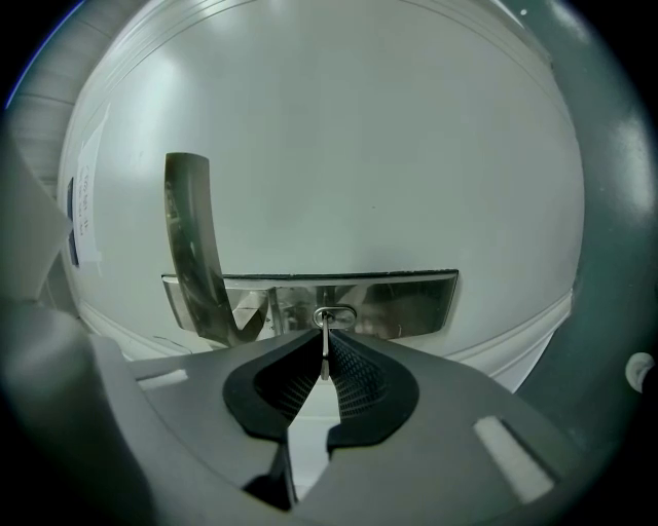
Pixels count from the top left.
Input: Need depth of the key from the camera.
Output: I'd say 99mm.
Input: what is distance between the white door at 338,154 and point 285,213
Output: I get 60mm.
